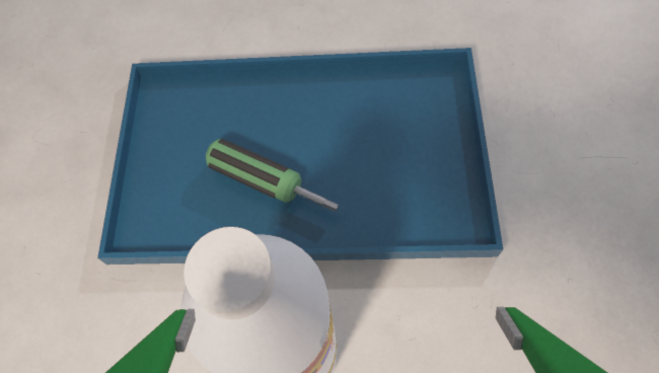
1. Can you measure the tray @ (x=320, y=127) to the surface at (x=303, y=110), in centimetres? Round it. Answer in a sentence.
The distance from the tray @ (x=320, y=127) to the surface at (x=303, y=110) is 2 centimetres.
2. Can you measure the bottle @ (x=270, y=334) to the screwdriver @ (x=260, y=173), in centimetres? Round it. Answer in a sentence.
The distance from the bottle @ (x=270, y=334) to the screwdriver @ (x=260, y=173) is 18 centimetres.
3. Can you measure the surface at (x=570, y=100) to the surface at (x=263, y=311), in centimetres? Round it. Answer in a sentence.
The distance from the surface at (x=570, y=100) to the surface at (x=263, y=311) is 32 centimetres.
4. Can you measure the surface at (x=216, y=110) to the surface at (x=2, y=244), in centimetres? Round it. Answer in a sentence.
The distance from the surface at (x=216, y=110) to the surface at (x=2, y=244) is 19 centimetres.
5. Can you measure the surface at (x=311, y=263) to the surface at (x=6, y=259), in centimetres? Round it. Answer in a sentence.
The distance from the surface at (x=311, y=263) to the surface at (x=6, y=259) is 27 centimetres.
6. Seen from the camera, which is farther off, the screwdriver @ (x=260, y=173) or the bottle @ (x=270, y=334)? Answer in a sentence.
Seen from the camera, of the screwdriver @ (x=260, y=173) and the bottle @ (x=270, y=334) the further one is the screwdriver.
